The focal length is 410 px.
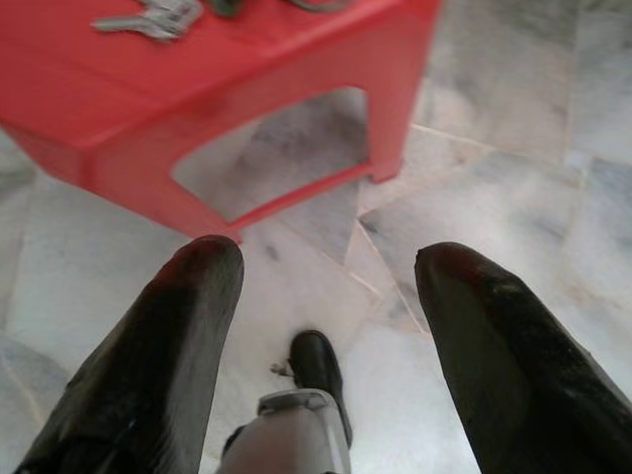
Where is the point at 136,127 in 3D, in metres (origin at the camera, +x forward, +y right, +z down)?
(0.222, -0.099, -0.060)

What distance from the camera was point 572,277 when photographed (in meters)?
0.640

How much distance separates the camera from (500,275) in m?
0.075

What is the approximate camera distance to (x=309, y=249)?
25.69 inches

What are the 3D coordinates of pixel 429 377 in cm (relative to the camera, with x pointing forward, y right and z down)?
(63.5, 17.5, 21.8)

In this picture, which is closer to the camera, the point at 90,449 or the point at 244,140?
the point at 90,449

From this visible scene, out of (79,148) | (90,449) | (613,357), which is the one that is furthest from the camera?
(613,357)

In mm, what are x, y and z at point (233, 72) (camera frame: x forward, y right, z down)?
(215, -44, -87)

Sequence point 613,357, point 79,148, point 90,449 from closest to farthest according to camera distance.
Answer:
point 90,449 < point 79,148 < point 613,357

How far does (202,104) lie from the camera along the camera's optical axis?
22.3 cm

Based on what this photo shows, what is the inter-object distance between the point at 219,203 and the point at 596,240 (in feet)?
1.975

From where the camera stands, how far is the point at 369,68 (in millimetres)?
271

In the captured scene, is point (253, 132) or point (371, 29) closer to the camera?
point (371, 29)

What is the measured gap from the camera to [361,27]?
0.720 feet

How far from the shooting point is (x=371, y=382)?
64.1cm

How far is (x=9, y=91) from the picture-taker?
0.740 feet

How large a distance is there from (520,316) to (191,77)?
205mm

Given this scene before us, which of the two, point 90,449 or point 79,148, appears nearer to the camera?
point 90,449

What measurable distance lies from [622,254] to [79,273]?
34.61 inches

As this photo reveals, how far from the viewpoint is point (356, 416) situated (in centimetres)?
64.1

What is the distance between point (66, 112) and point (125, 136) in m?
0.035

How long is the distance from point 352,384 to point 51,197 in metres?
0.593

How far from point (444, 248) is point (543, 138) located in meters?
0.661
